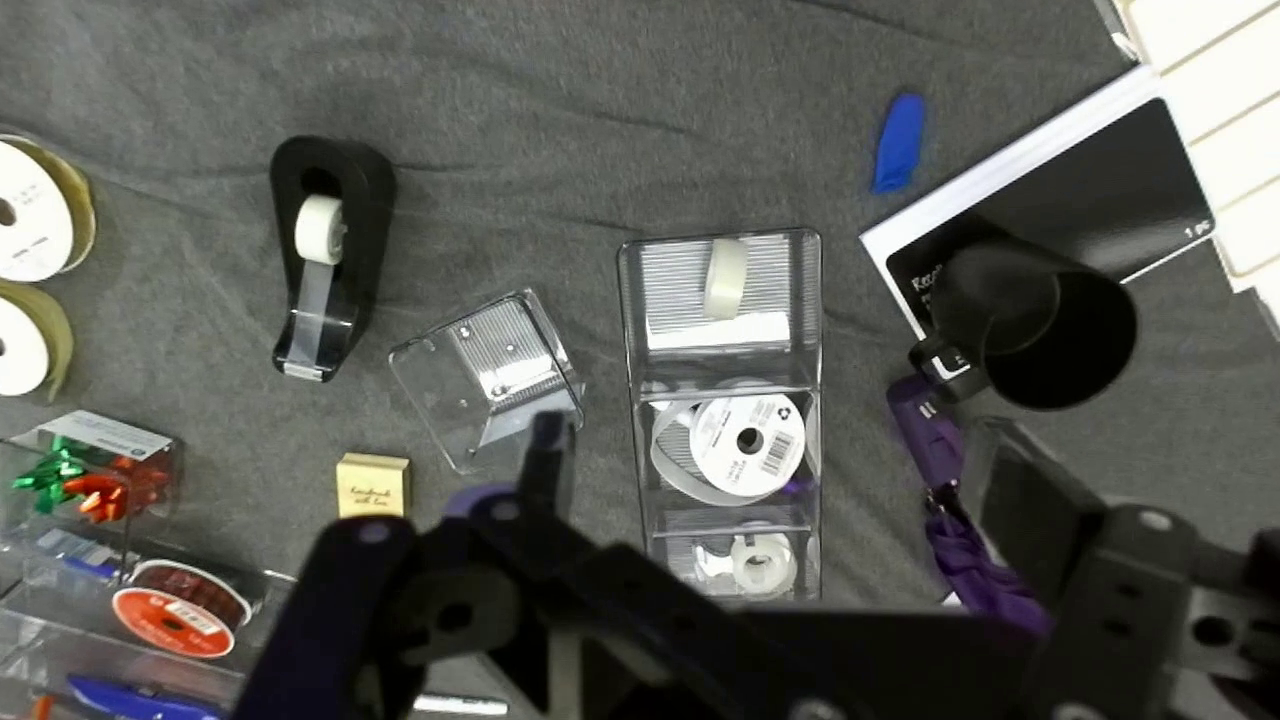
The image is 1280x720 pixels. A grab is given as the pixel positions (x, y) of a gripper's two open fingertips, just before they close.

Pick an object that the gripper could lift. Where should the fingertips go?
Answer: [[692, 271], [755, 279]]

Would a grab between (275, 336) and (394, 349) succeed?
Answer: No

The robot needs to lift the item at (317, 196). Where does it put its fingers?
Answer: [[271, 209], [386, 279]]

